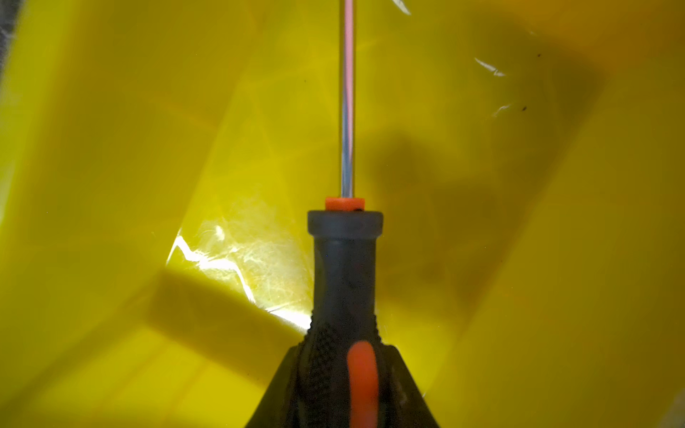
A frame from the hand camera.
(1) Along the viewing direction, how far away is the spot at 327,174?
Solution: 4.7 in from the camera.
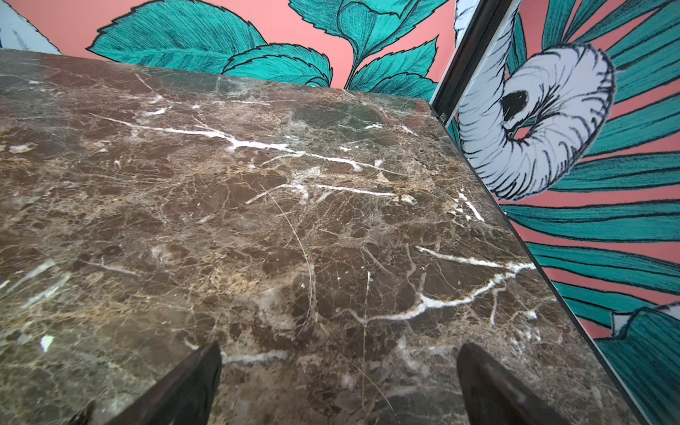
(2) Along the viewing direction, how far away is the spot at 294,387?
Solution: 5.3 in from the camera.
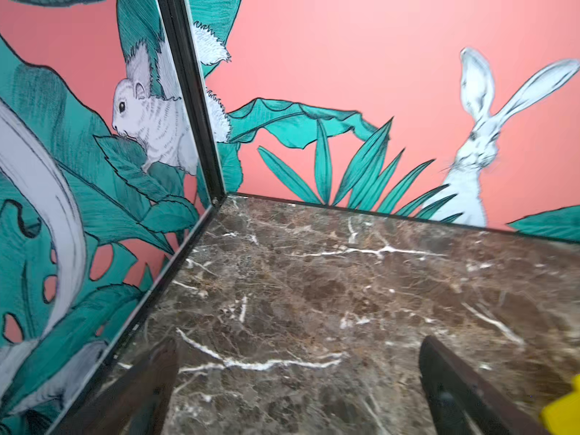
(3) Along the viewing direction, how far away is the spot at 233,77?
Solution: 17.5 in from the camera.
